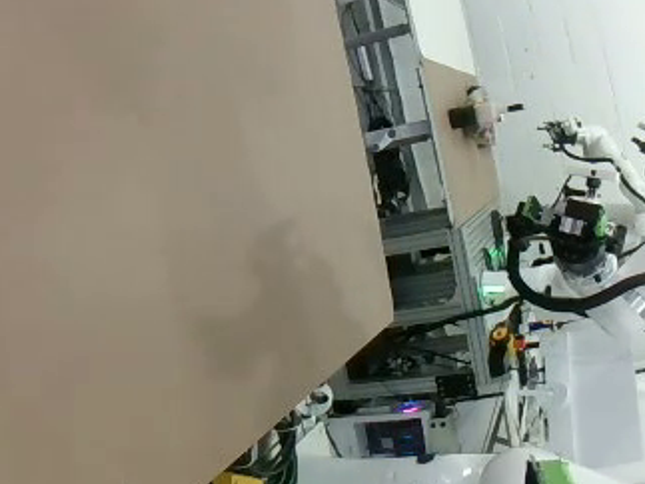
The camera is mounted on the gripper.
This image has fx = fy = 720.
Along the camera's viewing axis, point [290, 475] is 96 centimetres out.
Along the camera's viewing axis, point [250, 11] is 83 centimetres out.
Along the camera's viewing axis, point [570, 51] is 393 centimetres out.
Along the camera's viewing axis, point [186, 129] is 66 centimetres out.
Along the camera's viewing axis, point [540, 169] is 404 centimetres out.
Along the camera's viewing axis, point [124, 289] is 54 centimetres out.
